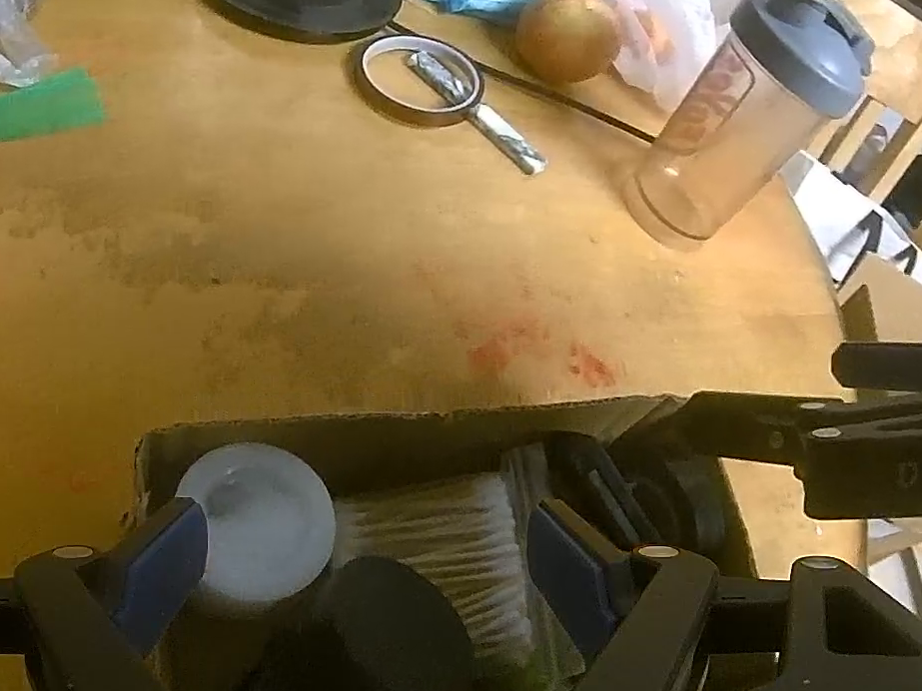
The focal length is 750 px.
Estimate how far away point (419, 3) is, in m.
0.486
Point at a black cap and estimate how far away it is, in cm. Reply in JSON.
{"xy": [400, 627], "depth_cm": 19.4}
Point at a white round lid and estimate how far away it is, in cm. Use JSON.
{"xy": [255, 517], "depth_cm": 21.4}
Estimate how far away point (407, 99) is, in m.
0.428
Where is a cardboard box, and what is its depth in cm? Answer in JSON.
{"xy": [375, 422], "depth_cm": 23.4}
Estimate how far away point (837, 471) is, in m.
0.160
